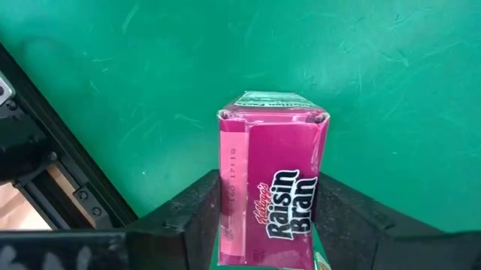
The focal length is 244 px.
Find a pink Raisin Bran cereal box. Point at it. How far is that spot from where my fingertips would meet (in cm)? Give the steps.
Where the fingertips would meet: at (265, 179), depth ~ 11.0 cm
Pink Raisin Bran cereal box: at (270, 180), depth ~ 9.6 cm
Forward = object depth - fingertip depth = 9.6 - 11.0 = -1.4 cm
Right of the fingertips ~ 0.1 cm
Down from the fingertips ~ -0.2 cm
Total distance = sqrt(forward**2 + right**2 + down**2) = sqrt((-1.4)**2 + 0.1**2 + (-0.2)**2) = 1.4 cm
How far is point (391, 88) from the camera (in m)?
0.20
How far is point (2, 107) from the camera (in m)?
0.21
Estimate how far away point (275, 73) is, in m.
0.21
